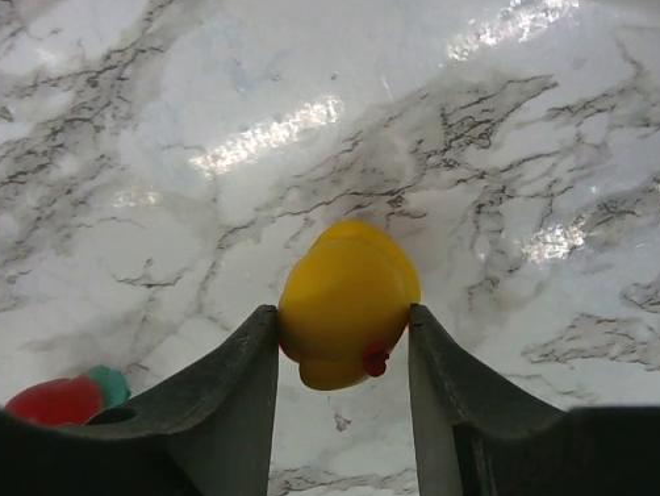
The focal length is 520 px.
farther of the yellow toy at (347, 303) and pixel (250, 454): The yellow toy at (347, 303)
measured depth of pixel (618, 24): 15.9 centimetres
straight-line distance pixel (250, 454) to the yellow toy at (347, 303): 4.5 centimetres
